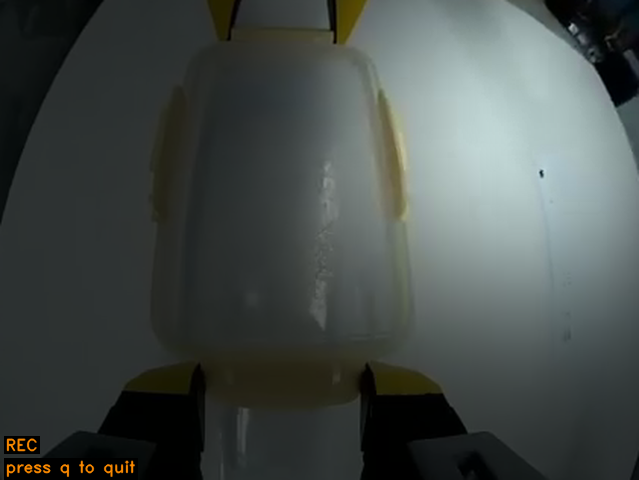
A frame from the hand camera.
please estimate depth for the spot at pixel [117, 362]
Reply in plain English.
Estimated at 187 millimetres.
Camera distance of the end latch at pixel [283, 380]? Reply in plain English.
About 120 millimetres.
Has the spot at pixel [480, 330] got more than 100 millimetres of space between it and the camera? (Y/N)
Y
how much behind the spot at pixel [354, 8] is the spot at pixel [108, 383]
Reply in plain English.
I'd say 29 millimetres.
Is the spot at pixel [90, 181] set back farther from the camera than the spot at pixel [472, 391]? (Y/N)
N
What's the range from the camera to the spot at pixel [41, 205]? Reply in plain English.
That's 192 millimetres.
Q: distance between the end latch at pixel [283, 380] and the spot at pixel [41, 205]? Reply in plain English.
approx 242 millimetres
